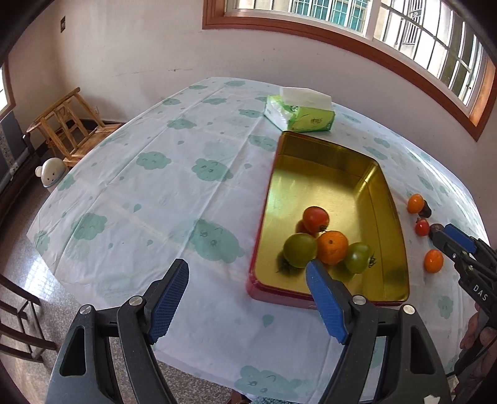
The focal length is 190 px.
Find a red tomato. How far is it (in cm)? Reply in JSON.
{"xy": [315, 219], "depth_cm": 20.9}
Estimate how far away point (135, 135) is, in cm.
32.6
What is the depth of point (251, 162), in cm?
29.5
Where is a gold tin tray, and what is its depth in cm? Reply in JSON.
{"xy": [385, 199], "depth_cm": 22.7}
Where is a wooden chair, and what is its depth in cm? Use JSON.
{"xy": [89, 145], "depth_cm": 82.2}
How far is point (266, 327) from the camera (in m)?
0.160
